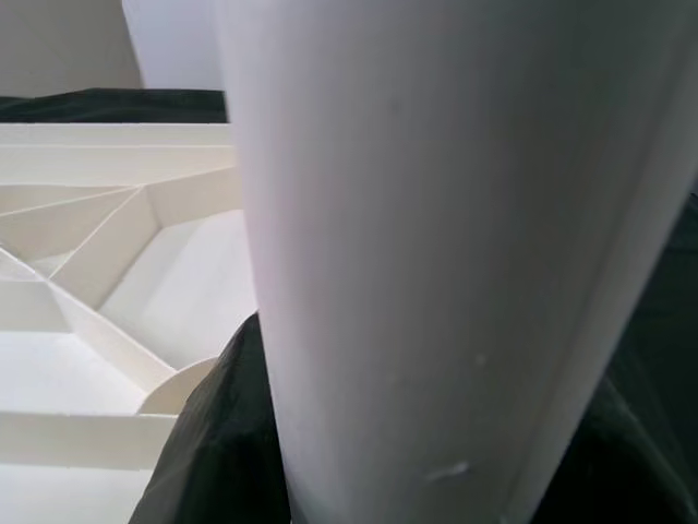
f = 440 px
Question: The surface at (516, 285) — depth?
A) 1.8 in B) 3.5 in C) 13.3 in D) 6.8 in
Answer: A)

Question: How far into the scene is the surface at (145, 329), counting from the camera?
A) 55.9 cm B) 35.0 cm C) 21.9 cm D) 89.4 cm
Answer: C)

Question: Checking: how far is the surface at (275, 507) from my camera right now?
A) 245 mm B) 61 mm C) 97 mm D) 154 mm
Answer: B)

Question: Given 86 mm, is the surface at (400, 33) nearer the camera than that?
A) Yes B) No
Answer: A)

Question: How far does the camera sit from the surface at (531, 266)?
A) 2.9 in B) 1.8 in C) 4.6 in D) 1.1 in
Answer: B)

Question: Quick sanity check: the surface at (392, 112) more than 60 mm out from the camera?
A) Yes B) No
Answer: B)

